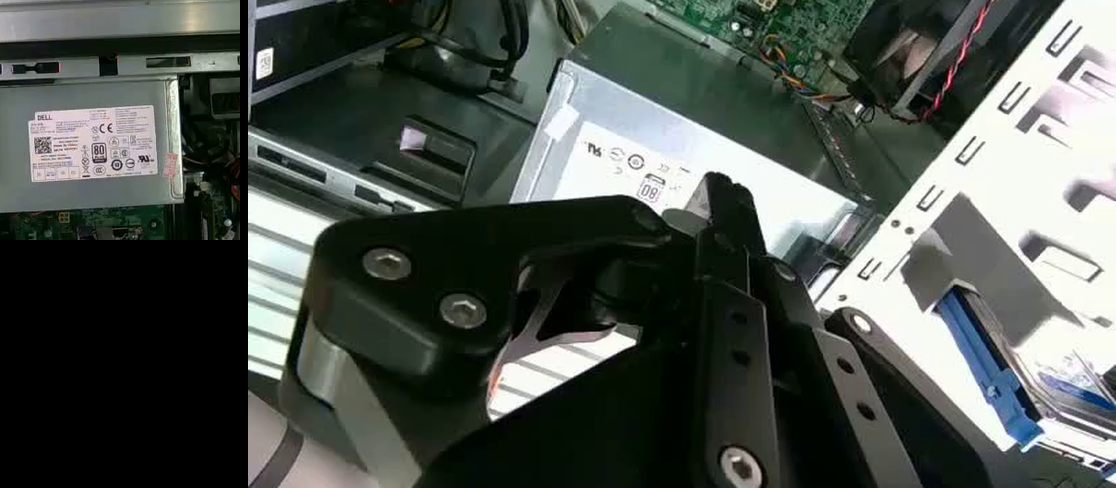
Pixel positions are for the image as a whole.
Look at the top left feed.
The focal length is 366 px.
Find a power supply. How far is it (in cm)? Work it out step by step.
Pixel: (75, 150)
Endpoints: (73, 83), (79, 207)
Apparent size = √((79 − 73)² + (207 − 83)²) = 124 px
True size ≈ 7.6 cm
Depth = focal length × true size / apparent size = 366 × 7.6 / 124 = 22.4 cm
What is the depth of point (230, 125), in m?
0.357
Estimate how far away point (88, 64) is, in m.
0.214
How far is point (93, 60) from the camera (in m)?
0.214
